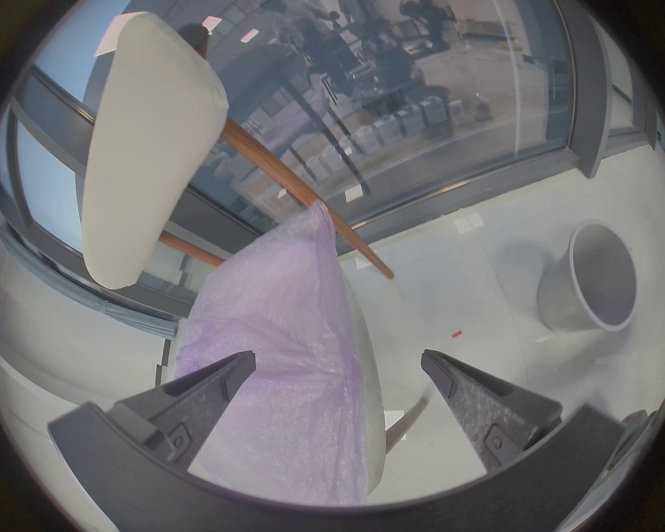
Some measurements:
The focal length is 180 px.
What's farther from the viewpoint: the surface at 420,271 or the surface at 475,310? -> That's the surface at 420,271.
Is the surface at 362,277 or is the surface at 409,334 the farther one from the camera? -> The surface at 362,277 lies farther out.
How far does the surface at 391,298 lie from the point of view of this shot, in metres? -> Its depth is about 0.589 m.
